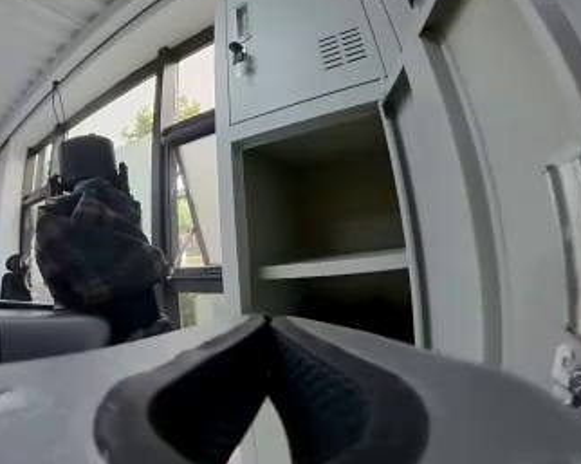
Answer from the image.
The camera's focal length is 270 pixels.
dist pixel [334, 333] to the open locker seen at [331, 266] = 324 mm
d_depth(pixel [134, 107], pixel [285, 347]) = 1651 mm
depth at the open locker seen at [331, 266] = 422 mm
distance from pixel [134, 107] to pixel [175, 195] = 956 mm
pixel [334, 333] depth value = 102 mm
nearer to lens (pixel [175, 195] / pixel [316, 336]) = pixel [316, 336]
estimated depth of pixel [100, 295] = 121 mm
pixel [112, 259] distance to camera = 127 mm
